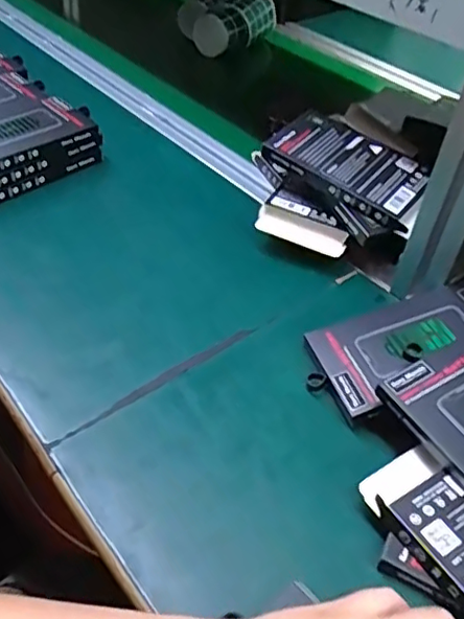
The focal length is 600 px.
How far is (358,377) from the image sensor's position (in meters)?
0.41

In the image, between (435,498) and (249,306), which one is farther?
(249,306)

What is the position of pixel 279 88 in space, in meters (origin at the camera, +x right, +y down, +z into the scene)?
(0.077, -0.366, 1.003)

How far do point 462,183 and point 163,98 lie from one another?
2.695 feet

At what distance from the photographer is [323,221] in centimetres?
51.1

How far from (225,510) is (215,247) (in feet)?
0.78

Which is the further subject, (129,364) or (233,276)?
(233,276)

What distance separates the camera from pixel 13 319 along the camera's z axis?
1.474ft

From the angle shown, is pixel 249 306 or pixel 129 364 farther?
pixel 249 306

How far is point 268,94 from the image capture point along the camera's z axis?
3.318ft

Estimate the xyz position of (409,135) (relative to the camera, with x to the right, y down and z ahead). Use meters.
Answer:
(0.158, -0.156, 0.552)

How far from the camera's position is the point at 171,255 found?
496 millimetres

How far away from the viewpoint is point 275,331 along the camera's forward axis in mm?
458

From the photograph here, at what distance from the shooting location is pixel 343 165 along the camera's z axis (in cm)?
50.9

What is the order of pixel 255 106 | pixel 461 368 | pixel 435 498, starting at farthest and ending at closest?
1. pixel 255 106
2. pixel 461 368
3. pixel 435 498

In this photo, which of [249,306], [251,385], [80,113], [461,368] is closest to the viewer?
[461,368]

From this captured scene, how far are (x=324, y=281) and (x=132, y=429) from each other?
21.3cm

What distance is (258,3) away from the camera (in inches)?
32.32

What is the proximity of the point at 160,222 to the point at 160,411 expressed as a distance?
19.1 cm

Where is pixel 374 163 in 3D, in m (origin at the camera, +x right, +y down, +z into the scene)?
(0.119, -0.123, 0.516)

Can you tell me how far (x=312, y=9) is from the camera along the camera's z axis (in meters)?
0.97

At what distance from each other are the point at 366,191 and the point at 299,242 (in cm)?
6.6

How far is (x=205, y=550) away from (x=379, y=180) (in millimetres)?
323
